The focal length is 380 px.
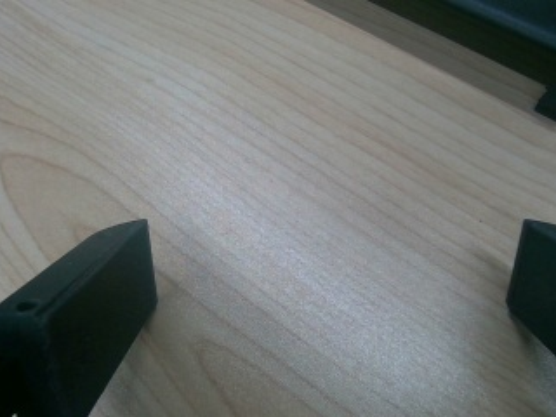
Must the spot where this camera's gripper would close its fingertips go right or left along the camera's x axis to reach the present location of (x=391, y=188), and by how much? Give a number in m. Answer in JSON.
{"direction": "right", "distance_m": 0.023}

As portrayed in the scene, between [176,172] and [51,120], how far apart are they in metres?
0.056

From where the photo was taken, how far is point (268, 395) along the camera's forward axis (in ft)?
0.316

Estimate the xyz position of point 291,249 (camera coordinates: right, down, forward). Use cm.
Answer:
(0.4, 1.2, 11.4)

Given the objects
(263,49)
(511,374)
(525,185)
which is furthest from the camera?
(263,49)

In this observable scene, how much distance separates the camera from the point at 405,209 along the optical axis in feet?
0.388

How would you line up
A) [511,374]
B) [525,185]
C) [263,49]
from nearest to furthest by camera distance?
[511,374] < [525,185] < [263,49]

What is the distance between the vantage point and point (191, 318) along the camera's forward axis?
0.107 m

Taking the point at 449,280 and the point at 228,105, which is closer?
the point at 449,280

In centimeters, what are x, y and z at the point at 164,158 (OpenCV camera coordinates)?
(-3.9, -1.7, 13.3)

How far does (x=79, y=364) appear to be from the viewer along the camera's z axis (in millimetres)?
65

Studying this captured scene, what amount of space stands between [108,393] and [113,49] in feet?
0.434

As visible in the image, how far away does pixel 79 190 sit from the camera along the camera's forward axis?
129 millimetres

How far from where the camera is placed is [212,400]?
0.097 metres

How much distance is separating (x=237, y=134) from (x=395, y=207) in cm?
6.1

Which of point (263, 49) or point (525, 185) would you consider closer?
point (525, 185)

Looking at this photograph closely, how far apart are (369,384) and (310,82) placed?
0.353ft

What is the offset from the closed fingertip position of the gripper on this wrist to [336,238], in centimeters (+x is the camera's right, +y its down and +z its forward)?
(0.4, 0.1, 0.3)

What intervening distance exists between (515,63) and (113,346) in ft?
0.526

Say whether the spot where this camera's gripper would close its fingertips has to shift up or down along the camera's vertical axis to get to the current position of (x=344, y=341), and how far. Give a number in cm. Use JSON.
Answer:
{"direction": "down", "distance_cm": 2.7}

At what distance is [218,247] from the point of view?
0.381ft

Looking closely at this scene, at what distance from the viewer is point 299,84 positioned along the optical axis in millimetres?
146

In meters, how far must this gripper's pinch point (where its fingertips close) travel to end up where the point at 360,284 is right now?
0.017

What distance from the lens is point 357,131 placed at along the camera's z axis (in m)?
0.134

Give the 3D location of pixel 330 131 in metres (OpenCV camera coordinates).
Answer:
(0.019, -0.028, 0.134)
